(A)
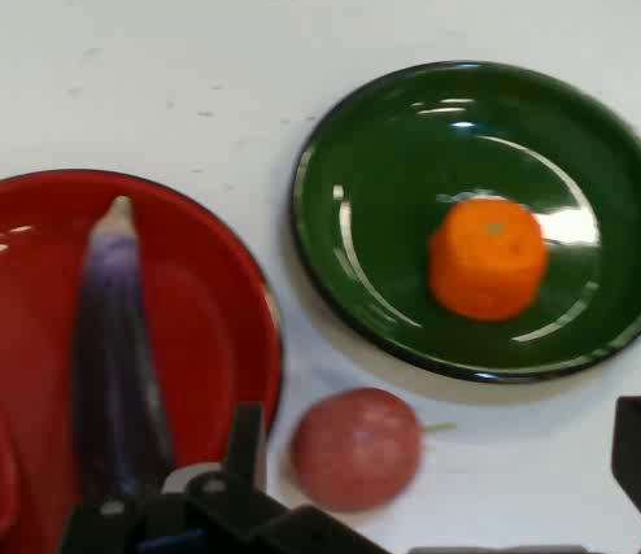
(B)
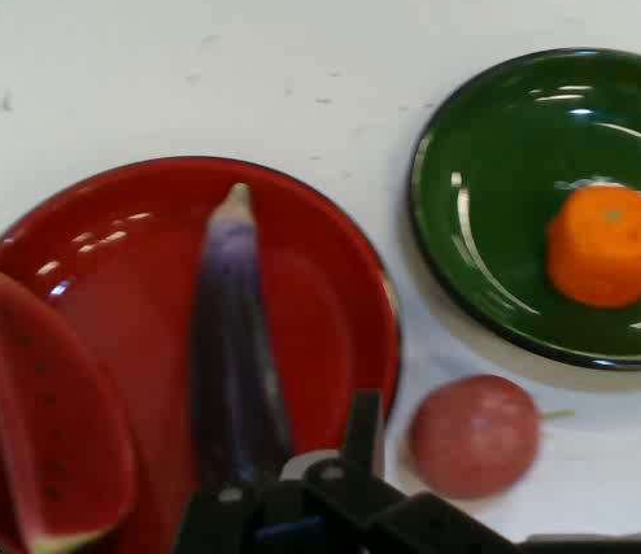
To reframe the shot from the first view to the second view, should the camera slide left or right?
left
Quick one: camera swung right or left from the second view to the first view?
right
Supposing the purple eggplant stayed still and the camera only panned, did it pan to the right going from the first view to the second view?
no
